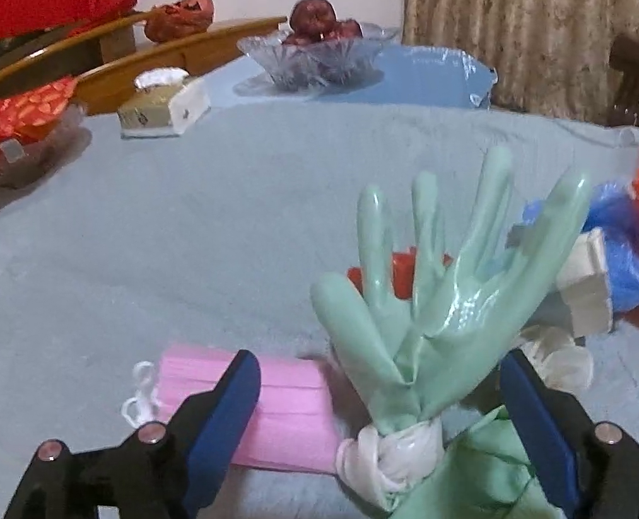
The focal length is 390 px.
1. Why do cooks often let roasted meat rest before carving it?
Resting helps the meat hold on to more of its juices when it is cut.
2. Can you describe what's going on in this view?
Two dark gripper fingers reach in from the bottom edge toward a puffed-up, pale green glove tied with something white at the wrist. A pink pleated face mask lies beside it on a pale covering. Further back are a tissue box, some plastic-wrapped items and a clear bowl holding dark red round fruit.
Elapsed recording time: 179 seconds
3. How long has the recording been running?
179 seconds
4. What's the difference between how far the surface at (x=345, y=265) is and how far the pink pleated face mask located at (x=284, y=414) is from the camera, in millimetres?
Approx. 99 mm
5. closer one? the surface at (x=129, y=210) / the surface at (x=335, y=36)
The surface at (x=129, y=210)
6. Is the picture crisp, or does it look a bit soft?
It looks a little soft, with fine details slightly smeared.
7. Need depth of the surface at (x=631, y=96) from the camera. (Unit: millimetres)
Approx. 857 mm
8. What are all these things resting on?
They are resting on a surface covered with a pale grey-blue cloth or sheet.
9. From where the camera stands, is the surface at (x=339, y=512) or the surface at (x=278, y=363) closer?
The surface at (x=339, y=512)
